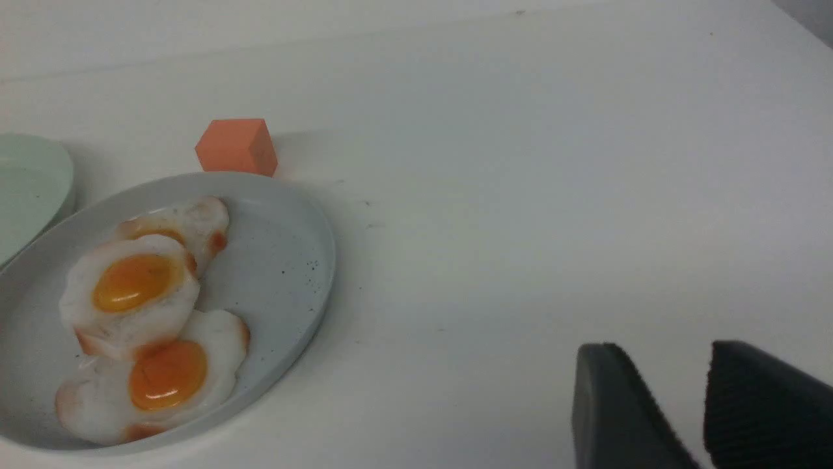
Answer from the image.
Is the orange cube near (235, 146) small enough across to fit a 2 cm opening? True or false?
false
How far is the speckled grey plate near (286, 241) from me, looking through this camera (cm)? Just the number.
34.7
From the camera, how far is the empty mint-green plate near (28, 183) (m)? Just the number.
0.411
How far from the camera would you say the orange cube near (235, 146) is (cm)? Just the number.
36.6
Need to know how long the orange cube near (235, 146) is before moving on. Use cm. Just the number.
4.9
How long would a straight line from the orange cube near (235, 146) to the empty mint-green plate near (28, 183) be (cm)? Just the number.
16.5
